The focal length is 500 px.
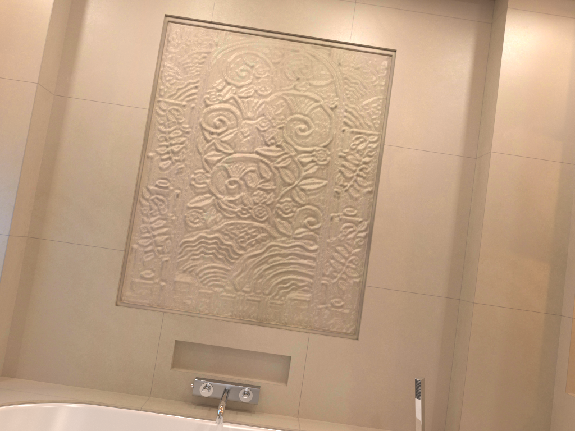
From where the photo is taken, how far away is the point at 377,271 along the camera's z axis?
2.20m

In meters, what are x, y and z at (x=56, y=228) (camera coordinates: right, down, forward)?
(-1.01, 0.06, 2.17)

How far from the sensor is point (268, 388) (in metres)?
2.15

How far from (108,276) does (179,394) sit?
596 millimetres

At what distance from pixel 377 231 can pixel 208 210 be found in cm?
76

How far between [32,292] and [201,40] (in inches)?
52.8

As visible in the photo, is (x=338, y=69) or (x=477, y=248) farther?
(x=338, y=69)

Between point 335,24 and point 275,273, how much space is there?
1.17m

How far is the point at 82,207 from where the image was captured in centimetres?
219

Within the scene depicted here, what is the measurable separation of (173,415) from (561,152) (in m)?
1.94

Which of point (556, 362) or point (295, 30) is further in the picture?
point (295, 30)

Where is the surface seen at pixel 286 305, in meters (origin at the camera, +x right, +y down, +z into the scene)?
(0.00, 0.40, 2.21)

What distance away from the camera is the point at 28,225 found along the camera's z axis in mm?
2168

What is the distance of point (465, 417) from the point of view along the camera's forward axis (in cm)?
202

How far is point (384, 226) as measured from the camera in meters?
2.22

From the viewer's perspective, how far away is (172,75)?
227 cm

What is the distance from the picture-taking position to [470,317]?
2068mm

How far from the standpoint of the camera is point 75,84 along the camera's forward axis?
87.7 inches

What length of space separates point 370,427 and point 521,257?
3.17 feet

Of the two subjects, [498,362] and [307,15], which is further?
[307,15]

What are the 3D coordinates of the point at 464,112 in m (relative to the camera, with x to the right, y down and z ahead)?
(0.81, -0.47, 2.27)
